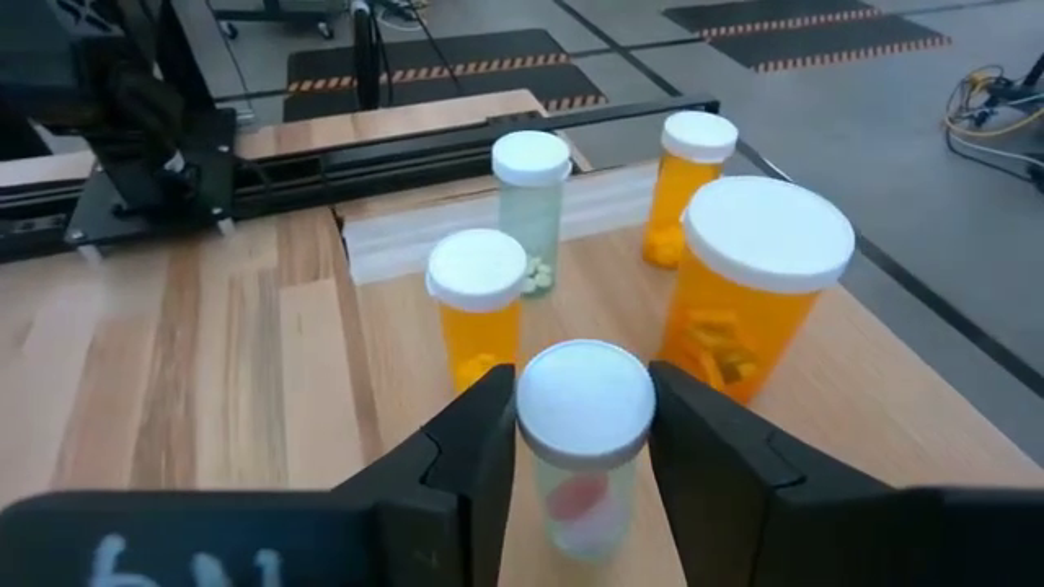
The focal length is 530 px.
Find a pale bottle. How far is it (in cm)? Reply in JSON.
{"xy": [530, 206], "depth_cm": 18.7}
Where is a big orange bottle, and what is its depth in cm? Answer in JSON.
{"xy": [749, 281], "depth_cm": 14.0}
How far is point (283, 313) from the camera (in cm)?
40.6
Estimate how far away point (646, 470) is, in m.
0.166
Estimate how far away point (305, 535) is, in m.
0.036
